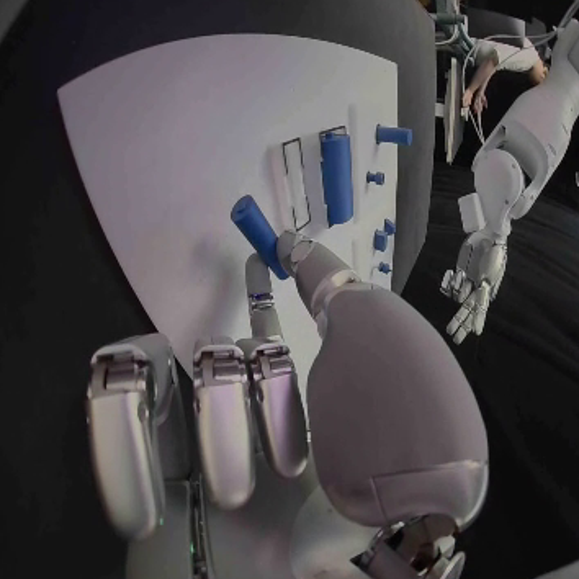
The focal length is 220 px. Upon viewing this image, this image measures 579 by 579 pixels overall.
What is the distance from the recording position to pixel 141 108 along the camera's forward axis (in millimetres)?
84

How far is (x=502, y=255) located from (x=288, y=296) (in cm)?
35.4

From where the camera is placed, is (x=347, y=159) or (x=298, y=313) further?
(x=298, y=313)

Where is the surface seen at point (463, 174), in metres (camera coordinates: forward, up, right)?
(1.839, 1.079, 1.876)

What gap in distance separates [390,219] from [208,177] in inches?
12.49

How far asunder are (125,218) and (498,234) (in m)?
0.447

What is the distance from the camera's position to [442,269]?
3.412 feet

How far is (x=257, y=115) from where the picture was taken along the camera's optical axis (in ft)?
0.436

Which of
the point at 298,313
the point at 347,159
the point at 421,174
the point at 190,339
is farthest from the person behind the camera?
the point at 421,174

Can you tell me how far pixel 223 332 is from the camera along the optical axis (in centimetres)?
15.7

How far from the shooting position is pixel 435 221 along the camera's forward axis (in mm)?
1352

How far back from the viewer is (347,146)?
0.161 metres

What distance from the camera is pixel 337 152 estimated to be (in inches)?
6.26

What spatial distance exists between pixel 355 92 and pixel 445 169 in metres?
2.588

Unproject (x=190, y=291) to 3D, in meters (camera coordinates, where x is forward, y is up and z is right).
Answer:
(0.131, 0.000, -0.062)

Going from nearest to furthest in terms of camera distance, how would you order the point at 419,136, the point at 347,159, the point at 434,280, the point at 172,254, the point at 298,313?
1. the point at 172,254
2. the point at 347,159
3. the point at 298,313
4. the point at 419,136
5. the point at 434,280

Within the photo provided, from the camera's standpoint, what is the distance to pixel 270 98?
0.446 ft

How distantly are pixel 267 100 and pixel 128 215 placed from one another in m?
0.106

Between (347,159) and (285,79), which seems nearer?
(285,79)

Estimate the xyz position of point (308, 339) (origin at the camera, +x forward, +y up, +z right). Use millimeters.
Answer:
(224, -41, 19)

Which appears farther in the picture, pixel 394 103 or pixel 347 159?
pixel 394 103

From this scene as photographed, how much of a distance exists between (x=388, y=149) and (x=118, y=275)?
0.334 metres

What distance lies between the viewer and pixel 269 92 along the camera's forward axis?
13.3 cm
